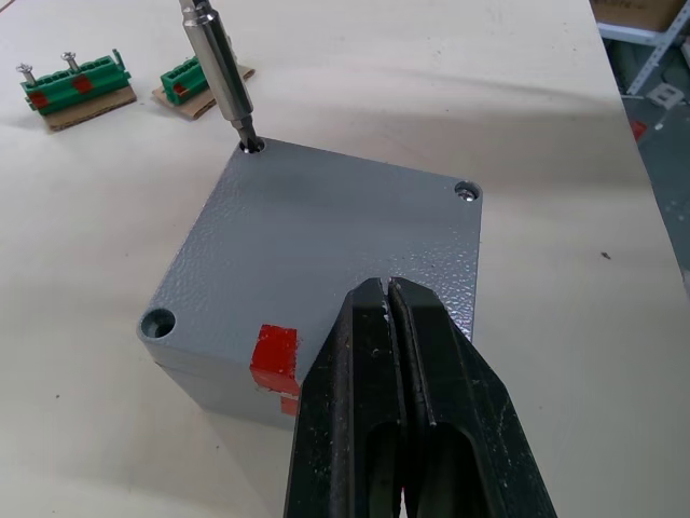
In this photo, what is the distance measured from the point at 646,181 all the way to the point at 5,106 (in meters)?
0.339

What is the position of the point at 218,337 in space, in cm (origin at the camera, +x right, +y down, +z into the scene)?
(-2.8, 1.7, 9.3)

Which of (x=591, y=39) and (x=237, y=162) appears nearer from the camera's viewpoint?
(x=237, y=162)

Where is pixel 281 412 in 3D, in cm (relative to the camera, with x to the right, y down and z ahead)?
(-1.8, 4.2, 11.5)

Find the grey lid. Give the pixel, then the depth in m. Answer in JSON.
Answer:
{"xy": [322, 236], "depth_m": 0.111}

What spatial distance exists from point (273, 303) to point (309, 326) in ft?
0.034

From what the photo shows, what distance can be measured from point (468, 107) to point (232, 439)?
0.688 feet

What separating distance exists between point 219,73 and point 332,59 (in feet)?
0.549

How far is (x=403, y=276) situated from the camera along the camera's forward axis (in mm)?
107

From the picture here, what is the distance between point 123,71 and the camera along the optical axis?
0.218m

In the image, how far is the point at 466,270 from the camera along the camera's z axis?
4.37 inches

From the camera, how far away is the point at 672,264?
0.195m

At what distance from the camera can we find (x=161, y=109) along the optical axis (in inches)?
8.72

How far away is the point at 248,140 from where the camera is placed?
0.398ft

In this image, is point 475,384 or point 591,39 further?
point 591,39

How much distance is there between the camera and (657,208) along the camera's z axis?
0.700 ft

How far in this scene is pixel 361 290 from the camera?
93 mm

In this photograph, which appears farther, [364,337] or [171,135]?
[171,135]
